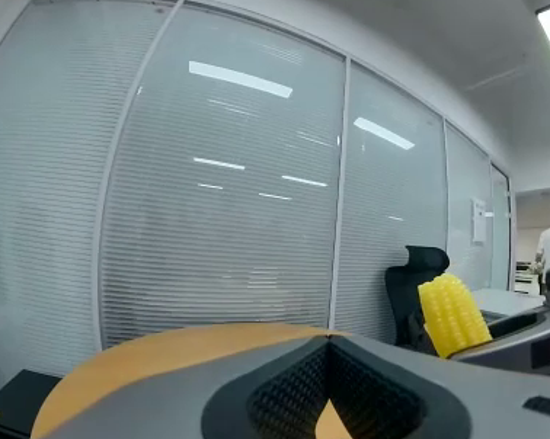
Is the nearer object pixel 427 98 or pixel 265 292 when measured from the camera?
pixel 265 292

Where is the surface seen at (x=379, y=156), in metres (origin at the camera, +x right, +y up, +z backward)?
(0.650, 0.419, -1.272)

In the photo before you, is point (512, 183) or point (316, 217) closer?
point (316, 217)

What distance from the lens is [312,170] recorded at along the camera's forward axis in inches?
44.60

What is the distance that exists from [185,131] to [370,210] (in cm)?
105.5

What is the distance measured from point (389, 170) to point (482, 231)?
1547mm

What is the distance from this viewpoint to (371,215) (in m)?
1.21

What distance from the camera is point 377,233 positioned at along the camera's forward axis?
1212 mm

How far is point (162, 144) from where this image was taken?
942 mm

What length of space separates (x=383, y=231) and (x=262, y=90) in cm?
106.4

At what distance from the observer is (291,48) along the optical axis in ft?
3.83

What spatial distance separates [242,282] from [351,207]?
27.60 inches

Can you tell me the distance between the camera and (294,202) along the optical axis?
3.576 ft

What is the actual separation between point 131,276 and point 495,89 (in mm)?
4775

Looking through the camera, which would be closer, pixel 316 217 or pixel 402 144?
pixel 316 217

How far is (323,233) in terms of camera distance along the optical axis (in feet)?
3.67

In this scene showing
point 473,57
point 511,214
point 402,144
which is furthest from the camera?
point 511,214

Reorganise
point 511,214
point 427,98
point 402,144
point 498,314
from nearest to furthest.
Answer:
1. point 498,314
2. point 402,144
3. point 427,98
4. point 511,214

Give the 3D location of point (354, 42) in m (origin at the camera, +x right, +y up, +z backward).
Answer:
(0.523, 1.356, -1.339)

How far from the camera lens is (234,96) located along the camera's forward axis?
41.29 inches

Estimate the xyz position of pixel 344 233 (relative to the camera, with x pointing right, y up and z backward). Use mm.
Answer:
(370, -74, -1141)

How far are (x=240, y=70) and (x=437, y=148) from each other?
162.1 cm

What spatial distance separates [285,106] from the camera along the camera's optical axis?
3.684ft
